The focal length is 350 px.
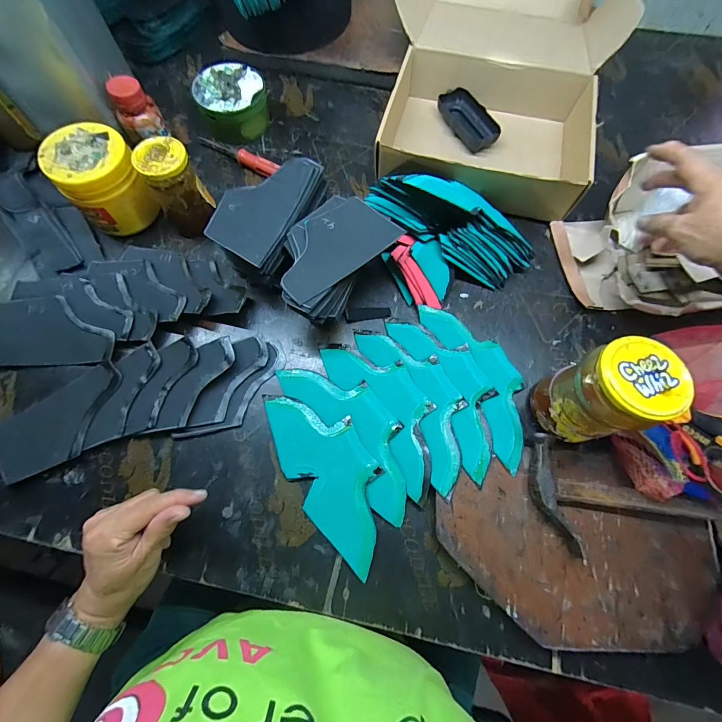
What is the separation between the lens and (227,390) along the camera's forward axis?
0.403 m

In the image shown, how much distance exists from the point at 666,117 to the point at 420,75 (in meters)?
0.407

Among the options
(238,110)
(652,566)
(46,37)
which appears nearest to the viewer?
(652,566)

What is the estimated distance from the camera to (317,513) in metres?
0.366

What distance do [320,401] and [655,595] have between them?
1.214ft

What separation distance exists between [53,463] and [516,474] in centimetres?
49.3

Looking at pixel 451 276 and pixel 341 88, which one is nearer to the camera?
pixel 451 276

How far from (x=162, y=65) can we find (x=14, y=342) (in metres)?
0.499

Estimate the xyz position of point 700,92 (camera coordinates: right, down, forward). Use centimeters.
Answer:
(56.7, -44.8, 58.3)

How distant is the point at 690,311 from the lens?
0.389m

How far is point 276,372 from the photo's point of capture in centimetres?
41.7

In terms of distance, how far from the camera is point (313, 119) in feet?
1.800

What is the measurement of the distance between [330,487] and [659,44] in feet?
3.003

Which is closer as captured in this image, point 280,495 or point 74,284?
point 280,495

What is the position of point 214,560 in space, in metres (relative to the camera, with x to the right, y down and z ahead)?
(-0.148, 0.201, 0.353)

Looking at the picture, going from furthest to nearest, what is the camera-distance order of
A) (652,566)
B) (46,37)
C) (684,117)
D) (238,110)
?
(684,117), (238,110), (46,37), (652,566)

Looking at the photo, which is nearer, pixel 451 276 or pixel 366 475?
pixel 366 475

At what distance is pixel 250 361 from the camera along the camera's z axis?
413 mm

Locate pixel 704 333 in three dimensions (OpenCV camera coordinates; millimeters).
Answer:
(397, -32, 403)

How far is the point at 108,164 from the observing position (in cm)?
39.6

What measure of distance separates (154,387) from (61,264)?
215 millimetres

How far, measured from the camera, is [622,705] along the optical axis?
0.536 metres

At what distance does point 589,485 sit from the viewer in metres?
0.343
